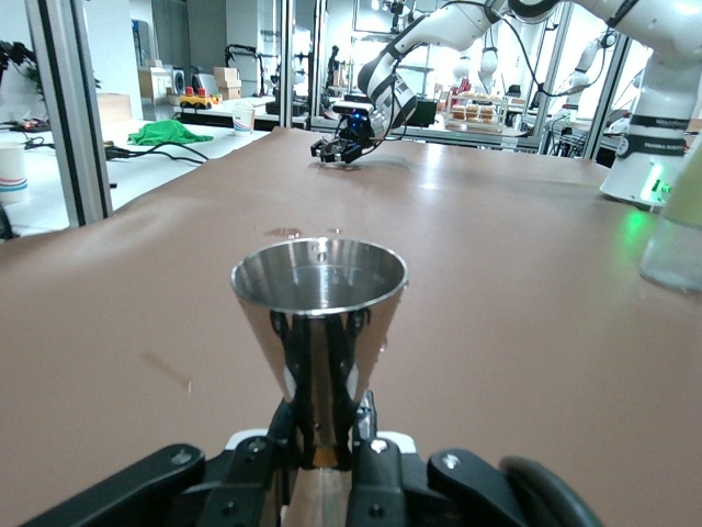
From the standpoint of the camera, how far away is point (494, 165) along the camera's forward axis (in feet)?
4.21

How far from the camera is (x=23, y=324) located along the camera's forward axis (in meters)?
0.36

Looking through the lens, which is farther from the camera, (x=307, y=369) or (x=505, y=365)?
(x=505, y=365)

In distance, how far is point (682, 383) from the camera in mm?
361

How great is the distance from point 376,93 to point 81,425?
1.07 meters

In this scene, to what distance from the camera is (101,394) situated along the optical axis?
291 mm

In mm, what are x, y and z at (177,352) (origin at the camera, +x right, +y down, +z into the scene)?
(-143, 68, 341)

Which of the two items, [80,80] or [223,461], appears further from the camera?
[80,80]

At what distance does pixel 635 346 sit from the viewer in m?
0.41

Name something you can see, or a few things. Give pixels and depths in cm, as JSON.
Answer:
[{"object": "shiny metal cone-shaped cup", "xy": [319, 313], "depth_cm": 10.1}]

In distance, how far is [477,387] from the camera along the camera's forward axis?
334mm

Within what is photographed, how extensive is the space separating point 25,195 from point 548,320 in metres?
0.79

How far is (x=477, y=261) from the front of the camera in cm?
57.1

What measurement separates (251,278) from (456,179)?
39.21 inches

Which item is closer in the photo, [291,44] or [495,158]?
[495,158]

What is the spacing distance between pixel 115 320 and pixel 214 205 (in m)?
0.35

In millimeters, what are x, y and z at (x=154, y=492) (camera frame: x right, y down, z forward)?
(-48, 54, 101)

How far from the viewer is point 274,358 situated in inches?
4.44
